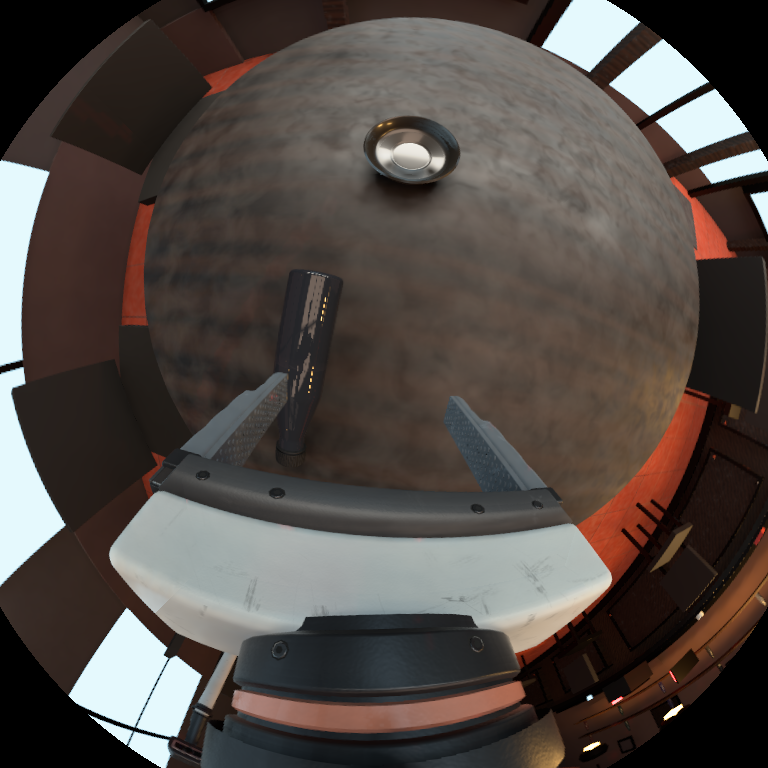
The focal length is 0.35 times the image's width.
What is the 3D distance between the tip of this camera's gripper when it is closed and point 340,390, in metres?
0.08

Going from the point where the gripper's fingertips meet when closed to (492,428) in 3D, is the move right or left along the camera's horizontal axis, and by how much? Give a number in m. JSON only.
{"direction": "right", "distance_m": 0.081}

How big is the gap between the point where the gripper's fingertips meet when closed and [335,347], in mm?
88

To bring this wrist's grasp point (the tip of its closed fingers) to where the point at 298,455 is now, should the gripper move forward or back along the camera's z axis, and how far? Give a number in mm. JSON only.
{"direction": "forward", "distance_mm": 60}

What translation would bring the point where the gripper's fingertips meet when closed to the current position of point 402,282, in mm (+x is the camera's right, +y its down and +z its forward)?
(31, -114, 47)

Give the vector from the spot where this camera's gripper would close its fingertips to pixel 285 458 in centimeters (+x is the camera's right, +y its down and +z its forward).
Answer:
(-9.2, 6.7, 5.5)

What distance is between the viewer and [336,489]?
7.2 centimetres

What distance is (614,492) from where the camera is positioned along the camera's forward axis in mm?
320

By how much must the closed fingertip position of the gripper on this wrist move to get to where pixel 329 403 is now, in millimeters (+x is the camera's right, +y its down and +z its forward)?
(-46, 9, 76)

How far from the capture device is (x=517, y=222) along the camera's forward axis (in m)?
0.23

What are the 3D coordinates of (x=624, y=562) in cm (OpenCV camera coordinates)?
(244.8, 181.7, 147.9)

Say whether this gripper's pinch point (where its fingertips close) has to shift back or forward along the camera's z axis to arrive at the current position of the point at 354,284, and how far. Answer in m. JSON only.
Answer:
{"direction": "forward", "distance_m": 0.048}

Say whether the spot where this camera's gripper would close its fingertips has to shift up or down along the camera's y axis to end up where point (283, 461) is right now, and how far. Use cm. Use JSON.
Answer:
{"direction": "down", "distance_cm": 7.1}

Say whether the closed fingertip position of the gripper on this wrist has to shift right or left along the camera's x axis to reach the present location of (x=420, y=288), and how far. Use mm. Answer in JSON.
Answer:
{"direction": "right", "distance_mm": 49}

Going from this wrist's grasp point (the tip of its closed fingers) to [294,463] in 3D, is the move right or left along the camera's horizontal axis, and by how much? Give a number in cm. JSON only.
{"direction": "left", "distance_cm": 8.3}

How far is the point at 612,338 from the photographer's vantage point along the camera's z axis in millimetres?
262

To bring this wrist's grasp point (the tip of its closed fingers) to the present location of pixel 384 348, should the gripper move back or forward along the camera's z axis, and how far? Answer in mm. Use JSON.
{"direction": "forward", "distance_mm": 63}

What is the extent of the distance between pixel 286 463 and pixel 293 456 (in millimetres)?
12

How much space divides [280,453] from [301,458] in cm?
2.4
